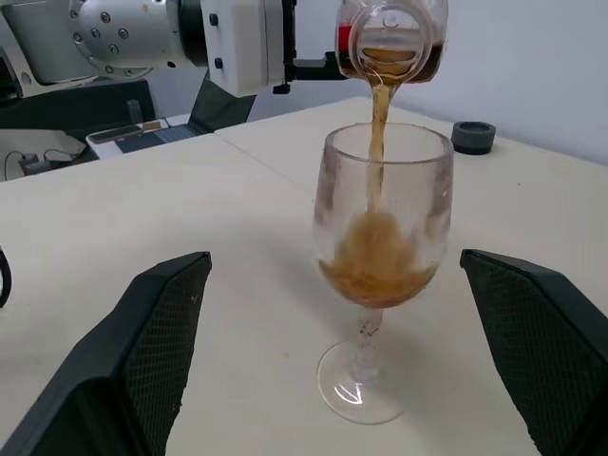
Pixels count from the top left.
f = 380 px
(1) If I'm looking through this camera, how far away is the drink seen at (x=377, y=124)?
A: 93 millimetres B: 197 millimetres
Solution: B: 197 millimetres
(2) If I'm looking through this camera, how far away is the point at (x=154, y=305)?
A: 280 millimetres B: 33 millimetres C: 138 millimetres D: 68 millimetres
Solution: D: 68 millimetres
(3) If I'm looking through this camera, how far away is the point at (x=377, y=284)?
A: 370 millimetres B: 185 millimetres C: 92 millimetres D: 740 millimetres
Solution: B: 185 millimetres
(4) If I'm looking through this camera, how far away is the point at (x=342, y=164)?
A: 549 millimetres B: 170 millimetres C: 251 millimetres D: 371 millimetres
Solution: B: 170 millimetres
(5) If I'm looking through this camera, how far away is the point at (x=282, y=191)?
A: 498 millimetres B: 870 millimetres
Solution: A: 498 millimetres
